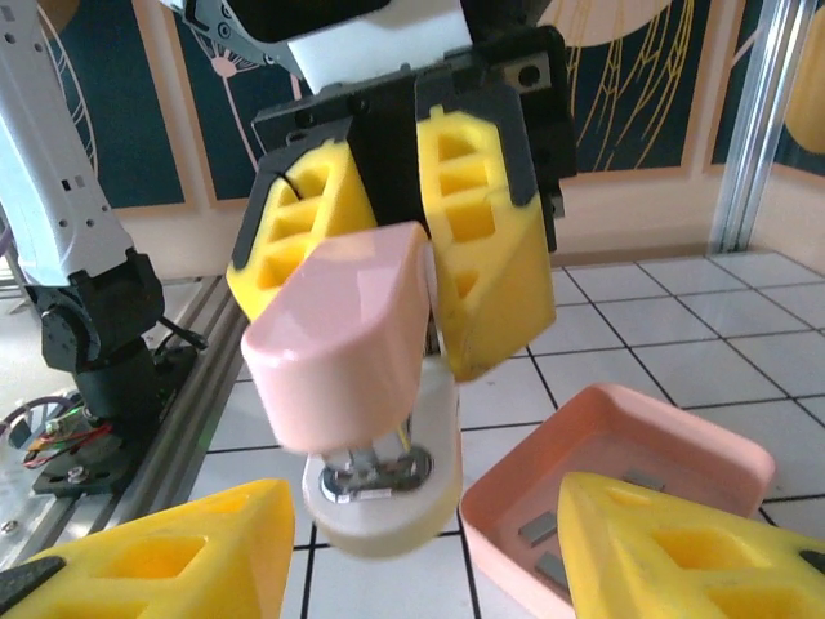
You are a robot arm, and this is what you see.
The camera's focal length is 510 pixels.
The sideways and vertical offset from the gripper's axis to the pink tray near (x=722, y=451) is 21.0 cm right and 16.6 cm down.
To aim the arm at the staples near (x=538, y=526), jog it 8.0 cm right and 20.1 cm down.
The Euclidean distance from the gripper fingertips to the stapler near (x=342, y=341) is 4.5 cm.
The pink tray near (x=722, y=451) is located 33.5 cm from the end effector's fingertips.
